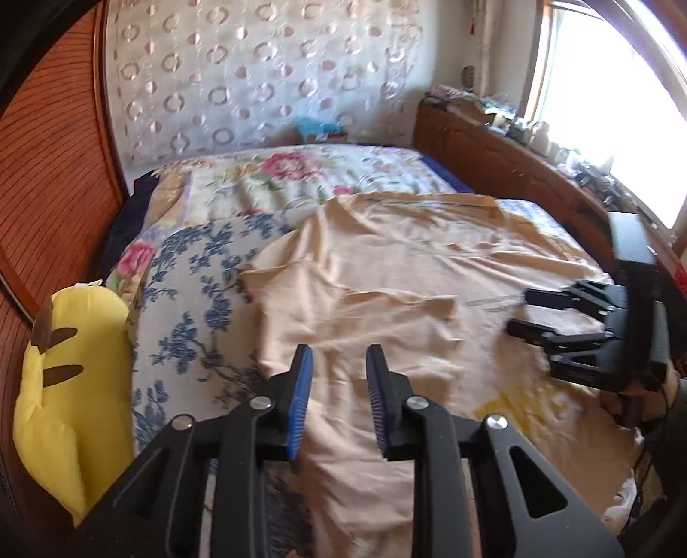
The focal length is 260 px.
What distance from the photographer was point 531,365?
187 mm

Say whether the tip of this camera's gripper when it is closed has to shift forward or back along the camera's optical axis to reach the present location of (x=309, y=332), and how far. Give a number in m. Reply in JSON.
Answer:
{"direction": "forward", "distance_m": 0.056}

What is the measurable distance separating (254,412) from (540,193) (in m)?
1.627

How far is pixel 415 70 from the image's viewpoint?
1539 millimetres

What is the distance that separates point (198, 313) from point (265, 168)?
0.970m

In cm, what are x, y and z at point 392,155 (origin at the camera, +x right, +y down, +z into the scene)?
(27.5, -69.3, 127.8)

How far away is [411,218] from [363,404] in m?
0.242

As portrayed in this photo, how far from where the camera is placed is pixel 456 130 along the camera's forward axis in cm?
155.5

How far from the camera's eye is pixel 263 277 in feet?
0.715

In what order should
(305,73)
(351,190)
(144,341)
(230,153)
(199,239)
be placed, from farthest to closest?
1. (305,73)
2. (230,153)
3. (351,190)
4. (199,239)
5. (144,341)

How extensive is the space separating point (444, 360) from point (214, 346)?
178 mm

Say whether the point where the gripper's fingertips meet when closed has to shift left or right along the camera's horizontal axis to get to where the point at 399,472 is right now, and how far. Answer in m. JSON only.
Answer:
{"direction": "right", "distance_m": 0.036}

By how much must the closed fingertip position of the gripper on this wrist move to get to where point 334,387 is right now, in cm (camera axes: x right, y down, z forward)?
(-0.4, 3.2, 3.4)

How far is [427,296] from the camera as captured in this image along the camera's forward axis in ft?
0.765

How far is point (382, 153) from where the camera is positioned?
127.2cm

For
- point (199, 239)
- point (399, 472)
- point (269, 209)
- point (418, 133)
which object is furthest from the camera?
point (418, 133)

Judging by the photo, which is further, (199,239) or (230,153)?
(230,153)

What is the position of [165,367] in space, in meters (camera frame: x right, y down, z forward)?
(-0.135, 0.063, 0.162)

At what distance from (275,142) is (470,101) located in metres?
1.453

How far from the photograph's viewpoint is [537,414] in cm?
15.5

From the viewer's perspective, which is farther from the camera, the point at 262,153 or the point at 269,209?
the point at 262,153

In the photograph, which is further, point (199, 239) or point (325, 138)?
point (325, 138)

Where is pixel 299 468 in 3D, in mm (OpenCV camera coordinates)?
(-25, 111, 130)

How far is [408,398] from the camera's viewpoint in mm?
77

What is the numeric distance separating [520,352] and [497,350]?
2.8 cm

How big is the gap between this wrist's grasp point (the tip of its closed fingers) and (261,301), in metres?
0.081

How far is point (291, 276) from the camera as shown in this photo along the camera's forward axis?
20.4 cm
